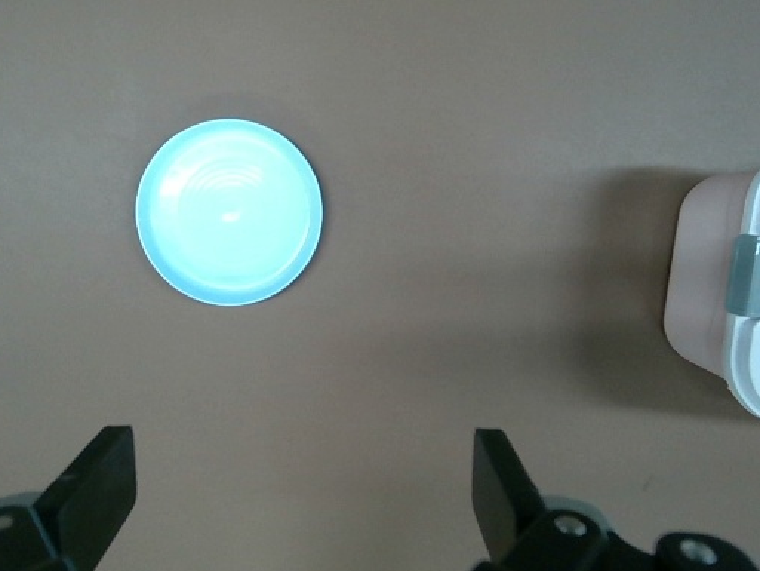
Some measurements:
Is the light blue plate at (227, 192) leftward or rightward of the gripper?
left

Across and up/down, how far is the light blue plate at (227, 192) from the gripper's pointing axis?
left: 4.1 in / up: 3.0 in

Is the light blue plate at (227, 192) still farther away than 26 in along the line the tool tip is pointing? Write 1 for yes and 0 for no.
0

